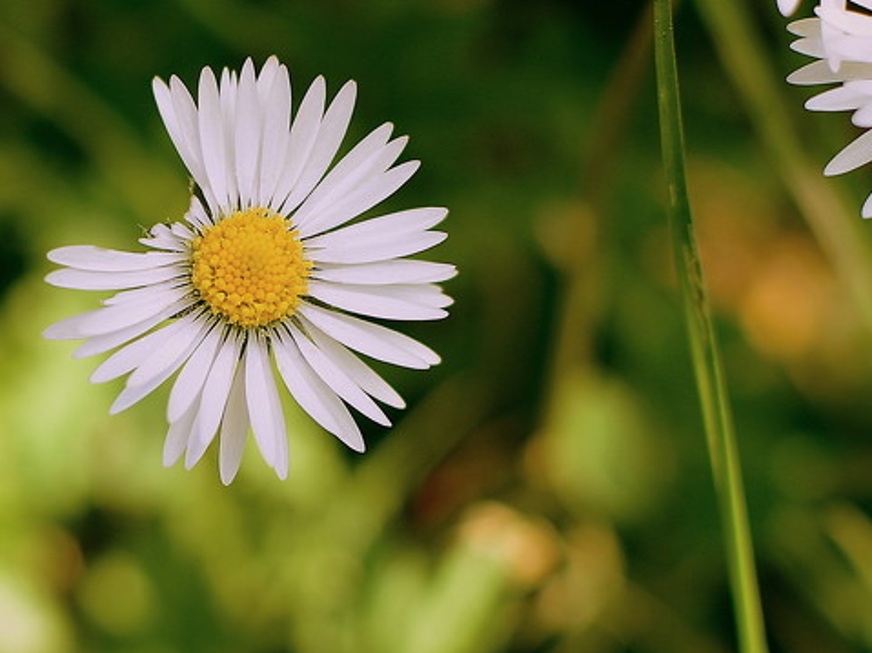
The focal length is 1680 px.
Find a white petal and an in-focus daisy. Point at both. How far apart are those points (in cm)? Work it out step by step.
White petal: pixel (266, 408), depth ~ 8.8 cm
In-focus daisy: pixel (264, 271), depth ~ 9.0 cm
Offset across the image ~ 0.7 cm
Depth offset = 9.0 - 8.8 = 0.2 cm
Total distance = sqrt(offset across the image**2 + depth offset**2) = sqrt(0.7**2 + 0.2**2) = 0.7 cm
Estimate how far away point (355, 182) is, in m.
0.092
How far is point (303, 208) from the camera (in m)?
0.092
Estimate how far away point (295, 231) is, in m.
0.092
